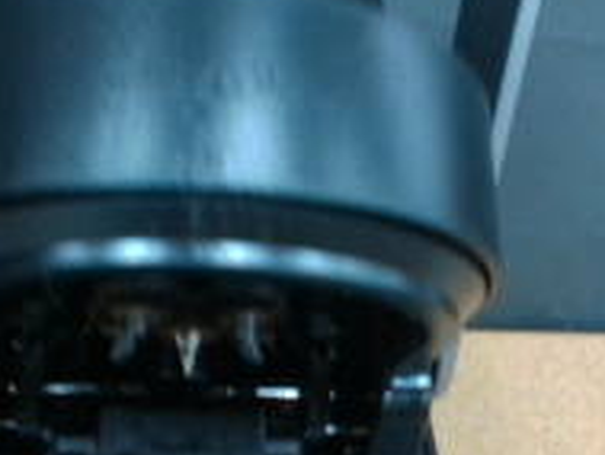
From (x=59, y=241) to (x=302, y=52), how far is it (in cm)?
4.2

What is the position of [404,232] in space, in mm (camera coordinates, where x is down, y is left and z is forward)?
(1, -14, 137)

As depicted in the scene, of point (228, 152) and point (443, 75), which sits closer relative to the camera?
point (228, 152)

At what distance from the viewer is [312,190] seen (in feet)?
0.420

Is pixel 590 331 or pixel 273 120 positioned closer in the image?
pixel 273 120

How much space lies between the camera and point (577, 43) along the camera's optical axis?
1.767 ft

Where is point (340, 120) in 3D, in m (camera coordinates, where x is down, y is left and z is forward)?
(-0.015, -0.005, 0.134)

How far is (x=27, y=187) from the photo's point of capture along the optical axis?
12.6cm

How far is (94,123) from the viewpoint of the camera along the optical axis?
0.417ft

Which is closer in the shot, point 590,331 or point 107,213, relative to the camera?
point 107,213

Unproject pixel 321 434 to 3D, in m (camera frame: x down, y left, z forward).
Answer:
(0.048, -0.004, 0.227)

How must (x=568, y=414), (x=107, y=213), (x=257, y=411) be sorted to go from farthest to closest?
(x=568, y=414) → (x=257, y=411) → (x=107, y=213)

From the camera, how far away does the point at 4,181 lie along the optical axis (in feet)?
0.419

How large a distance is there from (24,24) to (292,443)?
0.354 ft

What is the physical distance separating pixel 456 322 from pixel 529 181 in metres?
0.446

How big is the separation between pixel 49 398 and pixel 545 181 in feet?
1.395

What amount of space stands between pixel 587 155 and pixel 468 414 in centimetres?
16.8

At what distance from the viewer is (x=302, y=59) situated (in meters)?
0.135

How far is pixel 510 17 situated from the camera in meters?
0.184

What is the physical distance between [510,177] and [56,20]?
475 mm

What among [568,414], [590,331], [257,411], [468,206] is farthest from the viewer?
[590,331]

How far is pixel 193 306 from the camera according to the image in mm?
164

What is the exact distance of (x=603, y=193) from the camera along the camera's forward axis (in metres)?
0.602
